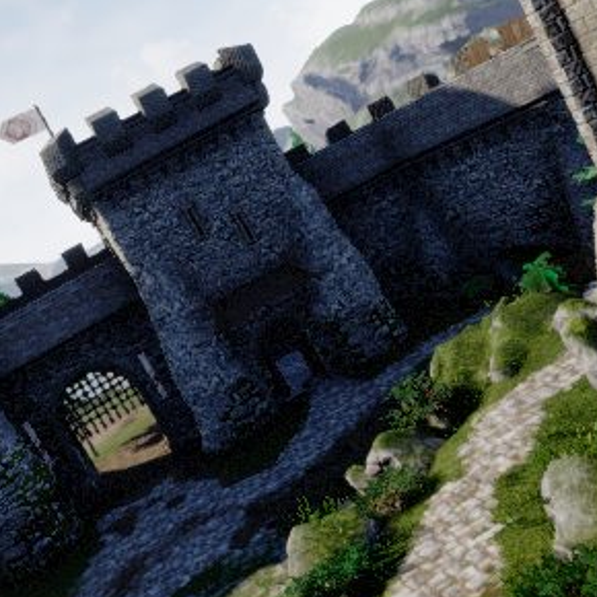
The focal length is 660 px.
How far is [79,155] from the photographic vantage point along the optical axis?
3043 centimetres

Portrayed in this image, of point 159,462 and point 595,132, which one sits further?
point 159,462

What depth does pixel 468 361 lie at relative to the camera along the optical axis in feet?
74.1

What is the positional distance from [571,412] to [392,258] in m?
22.3

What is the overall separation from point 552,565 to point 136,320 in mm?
27803

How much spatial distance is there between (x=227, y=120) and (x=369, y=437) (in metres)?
17.0

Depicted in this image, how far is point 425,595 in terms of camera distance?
41.4ft

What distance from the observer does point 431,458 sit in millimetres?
18515

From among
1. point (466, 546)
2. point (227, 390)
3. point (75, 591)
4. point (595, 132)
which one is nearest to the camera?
point (595, 132)

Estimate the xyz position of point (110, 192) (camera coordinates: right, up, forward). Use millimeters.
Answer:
(-9279, 5162, 31110)

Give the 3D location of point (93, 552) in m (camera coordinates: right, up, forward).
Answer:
(-9.28, -11.36, 28.73)

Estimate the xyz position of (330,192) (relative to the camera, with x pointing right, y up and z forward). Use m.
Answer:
(1.55, 5.90, 36.88)

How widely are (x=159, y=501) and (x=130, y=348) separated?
28.4ft

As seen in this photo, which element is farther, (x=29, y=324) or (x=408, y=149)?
(x=408, y=149)

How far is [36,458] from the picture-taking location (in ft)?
103

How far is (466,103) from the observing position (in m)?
33.4

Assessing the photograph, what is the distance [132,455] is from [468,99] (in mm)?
27916

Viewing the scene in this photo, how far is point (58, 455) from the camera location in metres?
34.3

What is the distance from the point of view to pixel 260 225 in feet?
111

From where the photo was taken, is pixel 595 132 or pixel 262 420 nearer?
pixel 595 132

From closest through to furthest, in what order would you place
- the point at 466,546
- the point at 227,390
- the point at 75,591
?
the point at 466,546 → the point at 75,591 → the point at 227,390

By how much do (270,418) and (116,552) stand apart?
32.6 ft

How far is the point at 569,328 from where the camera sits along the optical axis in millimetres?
12808
